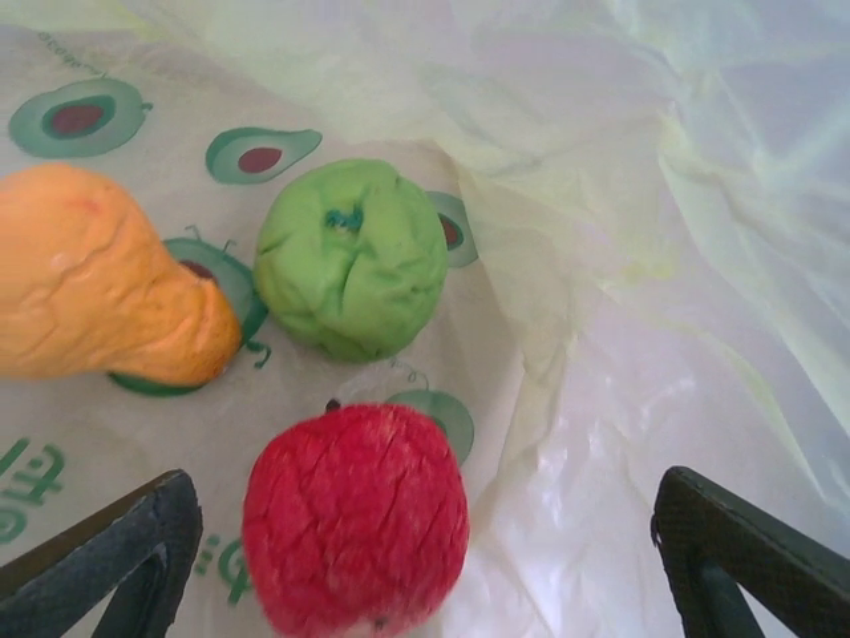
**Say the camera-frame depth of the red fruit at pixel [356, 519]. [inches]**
4.9 inches

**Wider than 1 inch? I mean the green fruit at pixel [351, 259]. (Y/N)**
Y

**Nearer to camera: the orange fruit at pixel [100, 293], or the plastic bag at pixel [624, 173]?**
the orange fruit

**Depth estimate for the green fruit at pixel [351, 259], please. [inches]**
6.3 inches

